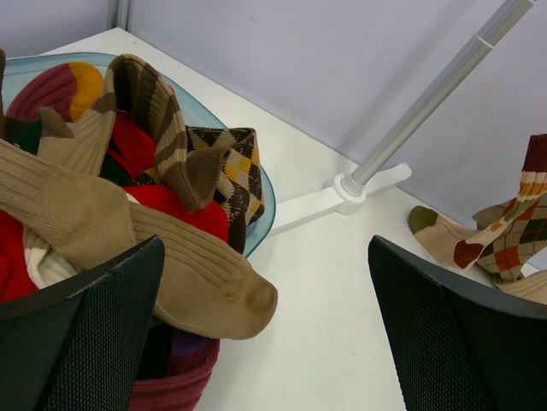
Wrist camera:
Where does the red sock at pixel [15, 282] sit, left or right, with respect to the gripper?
left
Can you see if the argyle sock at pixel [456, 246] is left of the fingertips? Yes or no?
no
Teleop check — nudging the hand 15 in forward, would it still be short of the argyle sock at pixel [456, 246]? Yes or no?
no
